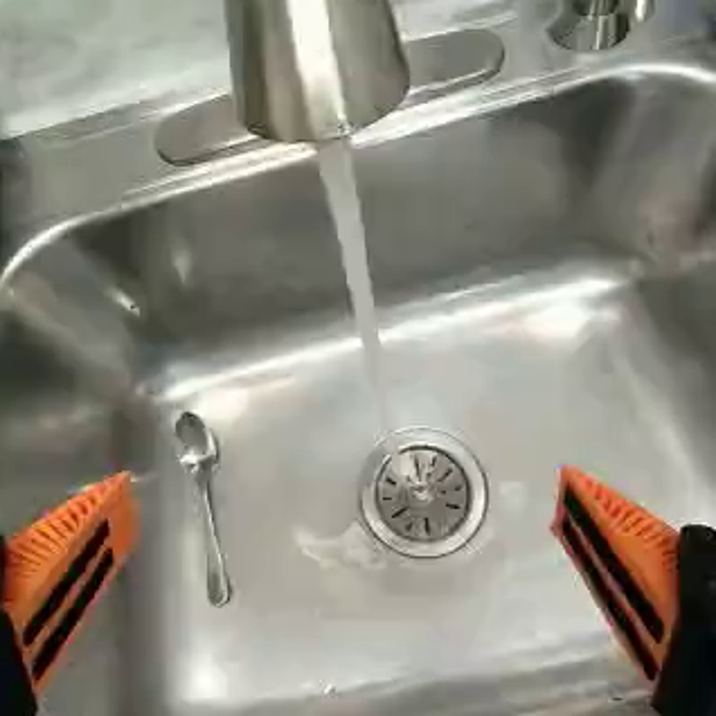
Query: A robot must reject the incorrect claim about distance to the camera. Which does it reject: the spoon at <197, 440> is nearer or the faucet at <316, 57> is nearer?
Result: the spoon is nearer
Query: If the arm must stay on the far side of the faucet at <316, 57> from the spoon at <197, 440>, which side of the faucet at <316, 57> should it be on, left or right?
Result: right
Query: Suppose a radar at the camera lens pinged once. Would the echo off the faucet at <316, 57> arrive after the echo off the round drain at <422, 512>?
Result: no
Query: Passing an item from the spot of the spoon at <197, 440> to the spot of the round drain at <422, 512>, which image direction does it move: right or left?
Result: right
